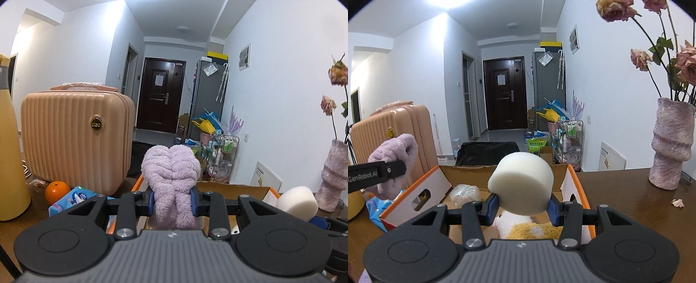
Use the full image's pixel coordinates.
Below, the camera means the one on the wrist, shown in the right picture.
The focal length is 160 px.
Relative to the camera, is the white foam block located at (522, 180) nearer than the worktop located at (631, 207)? yes
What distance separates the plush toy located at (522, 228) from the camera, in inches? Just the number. 7.8
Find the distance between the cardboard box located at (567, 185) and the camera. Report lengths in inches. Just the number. 12.7
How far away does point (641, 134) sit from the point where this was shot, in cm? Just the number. 71.3
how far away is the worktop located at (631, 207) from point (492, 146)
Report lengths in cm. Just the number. 99.9
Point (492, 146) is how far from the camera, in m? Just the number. 1.157
